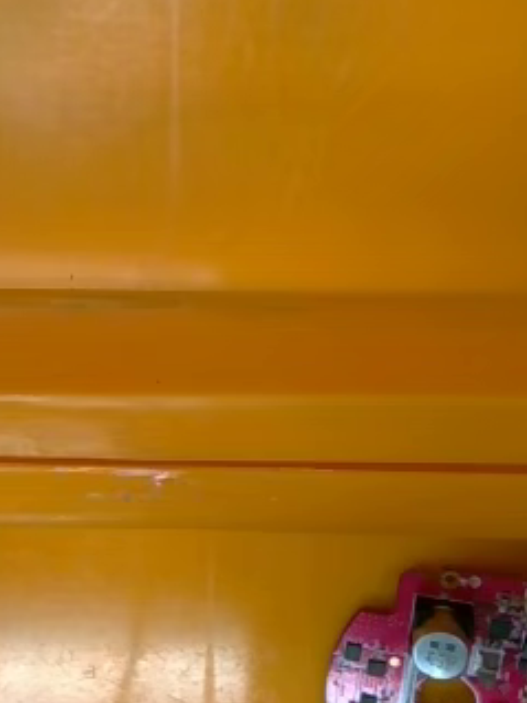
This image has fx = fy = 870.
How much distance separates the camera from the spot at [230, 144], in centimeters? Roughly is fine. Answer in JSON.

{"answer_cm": 22}

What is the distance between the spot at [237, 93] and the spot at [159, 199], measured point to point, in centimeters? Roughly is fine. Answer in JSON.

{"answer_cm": 3}

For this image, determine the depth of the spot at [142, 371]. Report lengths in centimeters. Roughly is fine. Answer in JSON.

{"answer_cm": 19}

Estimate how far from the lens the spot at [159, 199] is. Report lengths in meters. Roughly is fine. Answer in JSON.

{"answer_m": 0.23}

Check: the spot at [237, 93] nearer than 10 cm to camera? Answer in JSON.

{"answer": false}

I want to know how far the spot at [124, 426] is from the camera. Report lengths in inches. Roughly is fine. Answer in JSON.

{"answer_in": 7}

